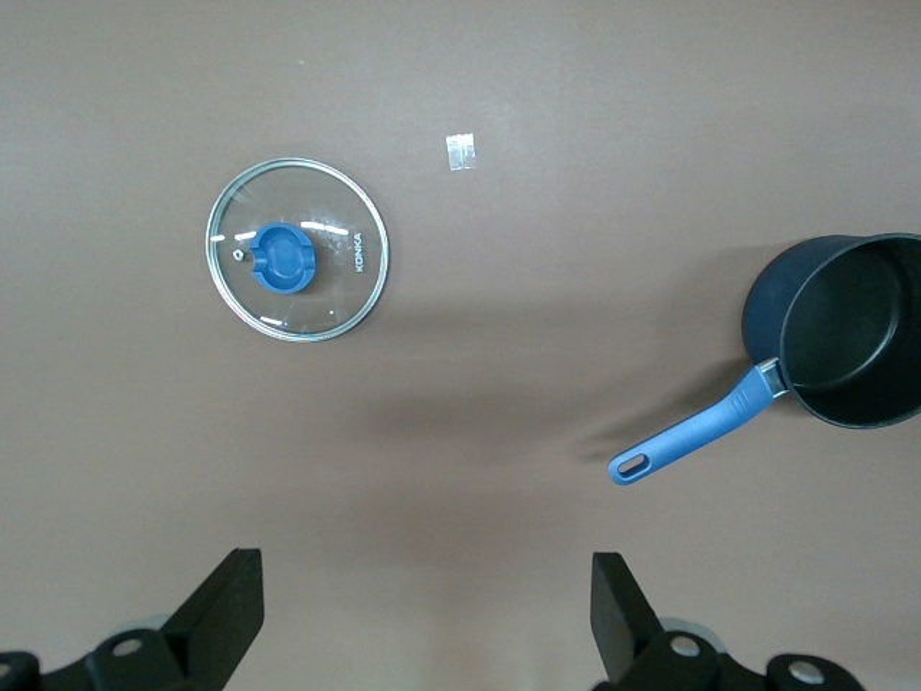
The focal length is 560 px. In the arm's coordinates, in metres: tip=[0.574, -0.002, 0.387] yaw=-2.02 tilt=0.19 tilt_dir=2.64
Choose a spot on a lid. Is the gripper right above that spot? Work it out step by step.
Lid: pixel (298, 251)
Going straight down, the gripper lands at: (457, 303)
Error right in the picture ≈ -0.135 m
Error up in the picture ≈ 0.058 m
Picture right, in the arm's axes = (cos(yaw), sin(yaw)) = (cos(-2.02), sin(-2.02)) = (-0.434, -0.901)
Picture up, in the arm's axes = (-sin(yaw), cos(yaw)) = (0.901, -0.434)
Move = error right · picture right + error up · picture up = -0.135 · (-0.434, -0.901) + 0.058 · (0.901, -0.434) = (0.111, 0.096) m
New position = tip + move = (0.574, -0.002) + (0.111, 0.096) = (0.685, 0.094) m
Distance to move = √(0.111² + 0.096²) = 0.147 m
Lined up (within 0.02 m)? 0.147 ≥ 0.02, so no
